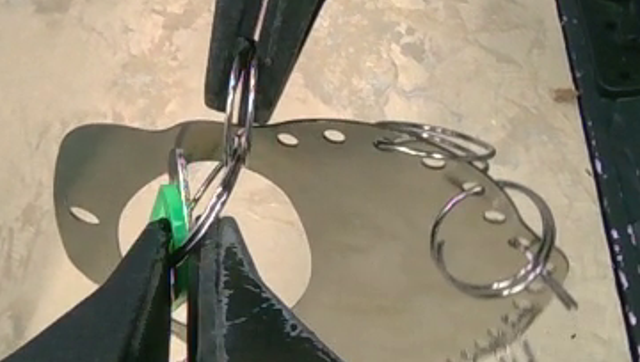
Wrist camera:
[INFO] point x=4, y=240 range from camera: 51.7cm
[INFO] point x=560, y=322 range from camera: 41.6cm
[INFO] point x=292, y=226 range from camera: 47.3cm
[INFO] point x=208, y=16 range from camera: 59.1cm
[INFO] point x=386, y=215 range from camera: 46.6cm
